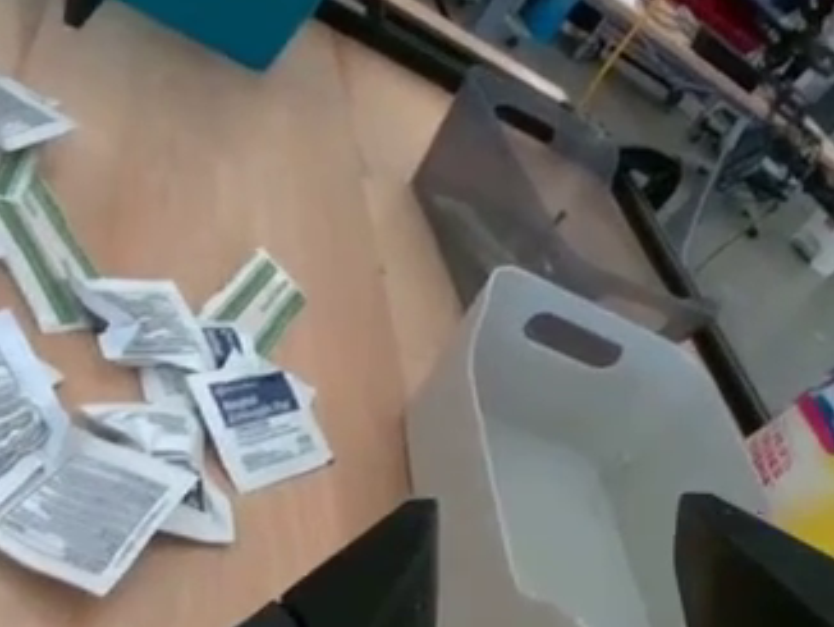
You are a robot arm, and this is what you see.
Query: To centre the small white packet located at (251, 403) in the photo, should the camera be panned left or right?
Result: Left.
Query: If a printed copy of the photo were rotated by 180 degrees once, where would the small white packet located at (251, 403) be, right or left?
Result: Right.
